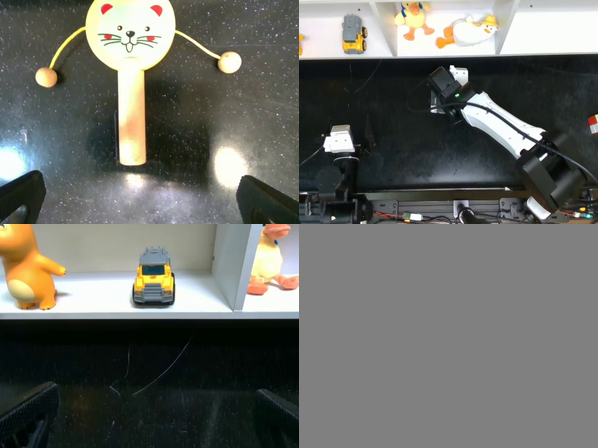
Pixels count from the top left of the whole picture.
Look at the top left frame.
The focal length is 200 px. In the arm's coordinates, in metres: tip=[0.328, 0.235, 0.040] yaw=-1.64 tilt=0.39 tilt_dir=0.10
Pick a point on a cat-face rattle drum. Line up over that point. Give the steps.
Cat-face rattle drum: at (131, 93)
Spot straight below the gripper: (145, 156)
Offset right in the picture ≈ -0.006 m
Offset up in the picture ≈ 0.040 m
Picture right, in the arm's axes = (cos(yaw), sin(yaw)) = (cos(-1.64), sin(-1.64)) = (-0.069, -0.998)
Picture up, in the arm's axes = (-sin(yaw), cos(yaw)) = (0.998, -0.069)
Move = offset right × picture right + offset up × picture up = -0.006 × (-0.069, -0.998) + 0.040 × (0.998, -0.069) = (0.040, 0.003) m
New position = tip + move = (0.328, 0.235) + (0.040, 0.003) = (0.368, 0.238) m
Distance to move = √(0.040² + 0.003²) = 0.040 m
Already lined up (within 0.02 m)? 0.040 ≥ 0.02, so no
